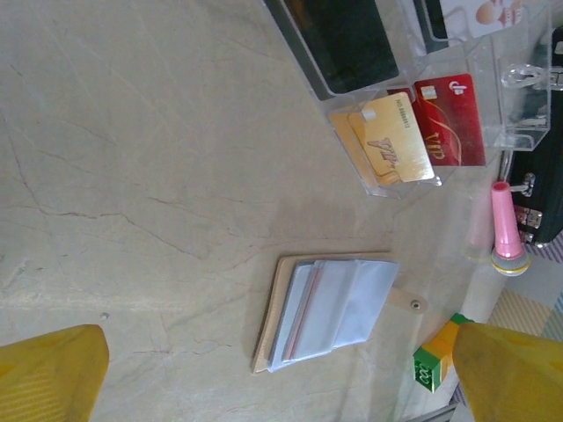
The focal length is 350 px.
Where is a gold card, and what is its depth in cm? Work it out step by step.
Pixel: (385, 127)
Edges: (365, 152), (420, 133)
Size in the image = √((420 - 365)² + (152 - 133)²) = 58 px
Actual size ≈ 4.2 cm
Distance = focal length · actual size / size in the image = 350 · 4.2 / 58 = 25.3 cm
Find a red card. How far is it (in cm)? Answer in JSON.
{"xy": [444, 105], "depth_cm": 23.2}
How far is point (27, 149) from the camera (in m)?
0.149
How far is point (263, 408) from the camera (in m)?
0.313
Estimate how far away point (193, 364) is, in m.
0.245
